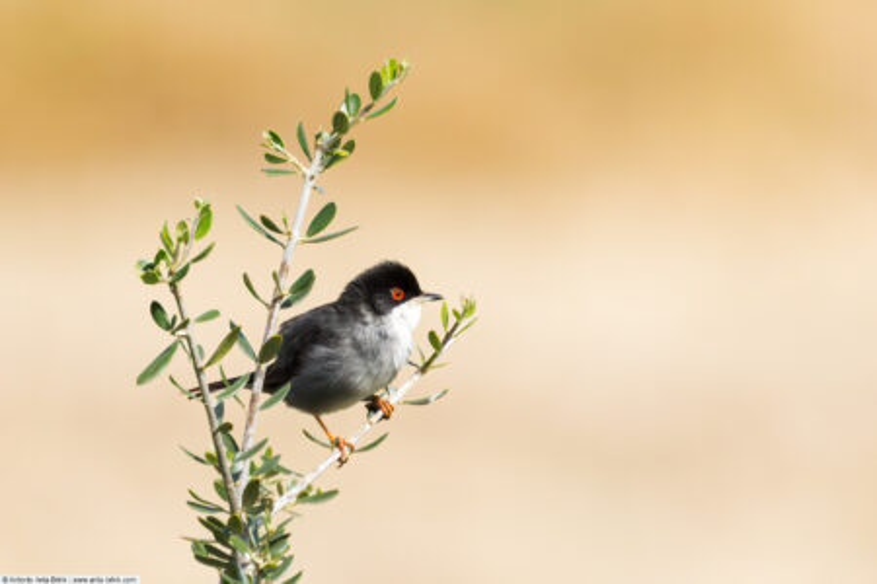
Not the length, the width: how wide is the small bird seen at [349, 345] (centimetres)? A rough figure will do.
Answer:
approximately 5 centimetres
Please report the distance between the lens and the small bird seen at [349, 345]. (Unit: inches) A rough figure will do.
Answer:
approximately 22 inches
